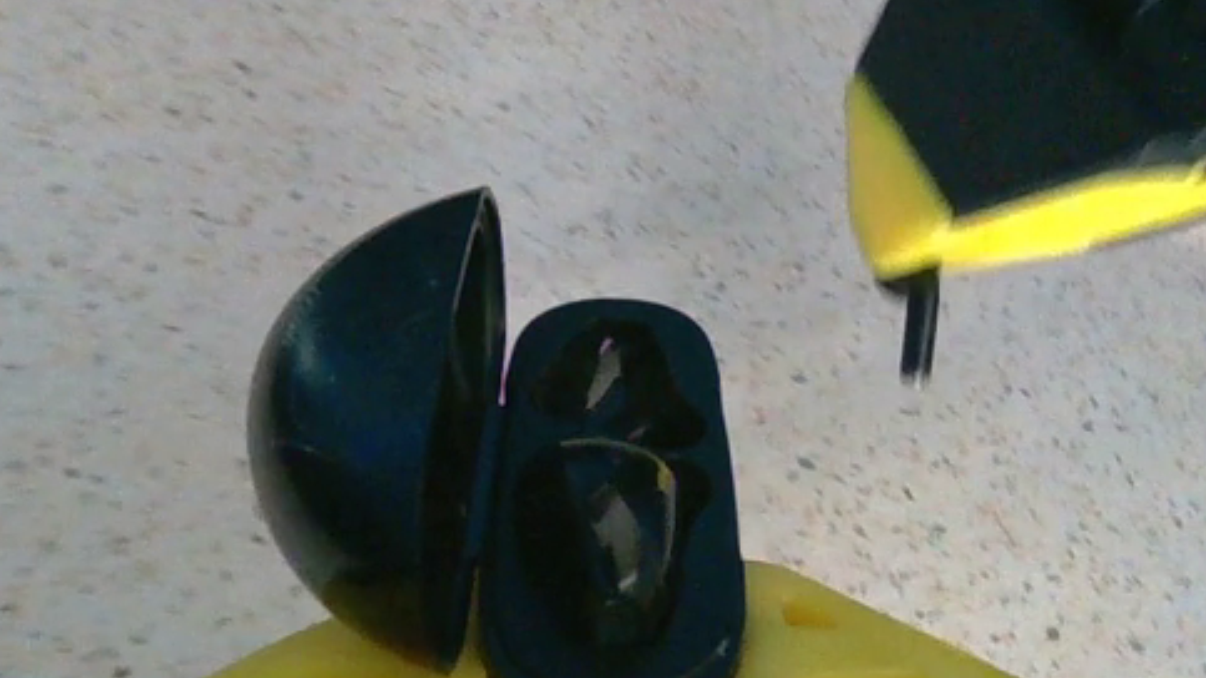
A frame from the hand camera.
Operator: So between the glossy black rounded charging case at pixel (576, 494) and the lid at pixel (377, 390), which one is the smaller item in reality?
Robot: lid
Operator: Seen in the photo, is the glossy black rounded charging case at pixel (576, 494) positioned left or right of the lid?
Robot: right
